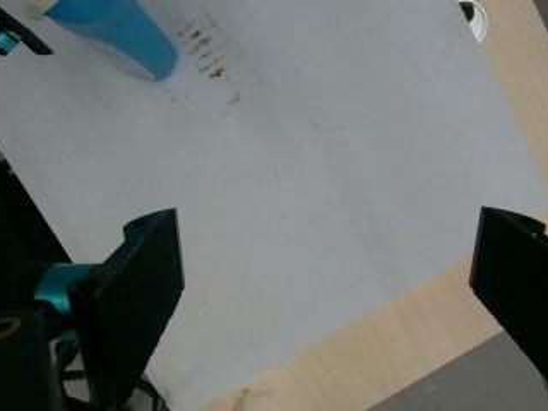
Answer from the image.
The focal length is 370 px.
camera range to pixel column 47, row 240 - 0.442 m
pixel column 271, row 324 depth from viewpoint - 0.425 m
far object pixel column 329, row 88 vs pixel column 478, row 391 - Pixel column 478, row 391
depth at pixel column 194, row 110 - 0.400 m
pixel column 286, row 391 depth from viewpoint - 0.451 m
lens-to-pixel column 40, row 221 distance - 0.438 m
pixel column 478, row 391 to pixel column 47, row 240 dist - 1.404 m
